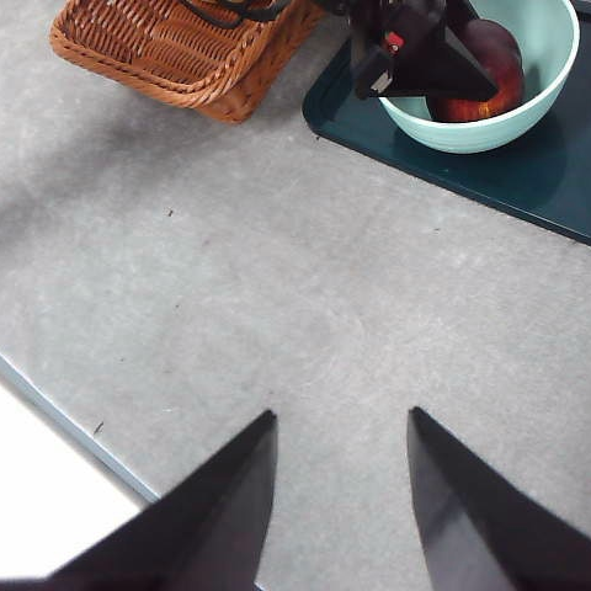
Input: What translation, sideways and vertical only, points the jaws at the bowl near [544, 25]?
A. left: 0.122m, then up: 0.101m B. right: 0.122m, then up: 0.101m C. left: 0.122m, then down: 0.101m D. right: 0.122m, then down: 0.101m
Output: B
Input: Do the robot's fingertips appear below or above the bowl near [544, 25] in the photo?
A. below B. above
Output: A
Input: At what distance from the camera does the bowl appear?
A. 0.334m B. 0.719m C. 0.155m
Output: A
